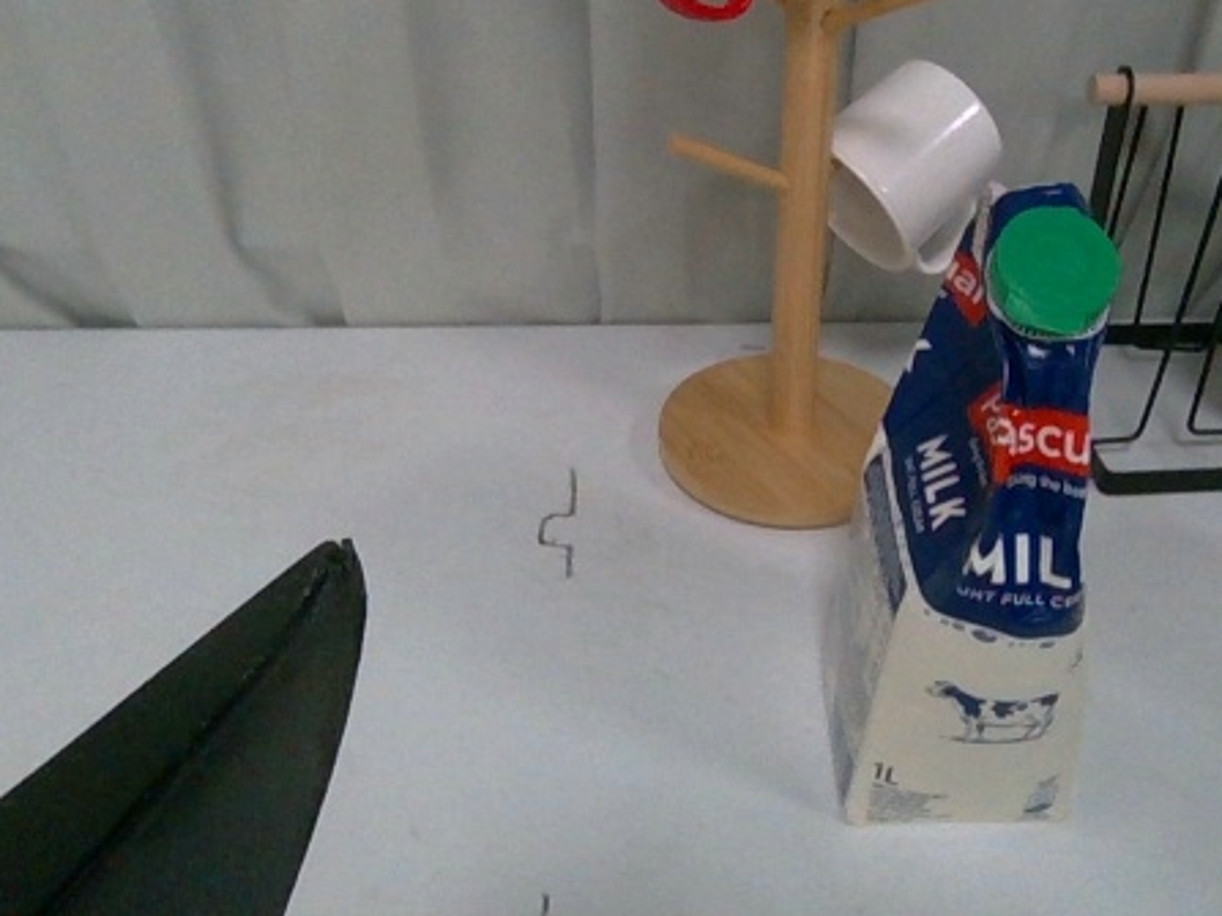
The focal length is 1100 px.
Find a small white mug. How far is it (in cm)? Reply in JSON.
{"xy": [914, 143], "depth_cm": 44.6}
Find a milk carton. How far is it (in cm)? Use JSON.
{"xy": [955, 668], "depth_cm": 29.4}
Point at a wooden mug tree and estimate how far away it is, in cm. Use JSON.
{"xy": [766, 430], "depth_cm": 51.6}
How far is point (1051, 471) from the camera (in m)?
0.27
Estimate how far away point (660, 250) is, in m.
0.58
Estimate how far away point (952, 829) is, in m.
0.35
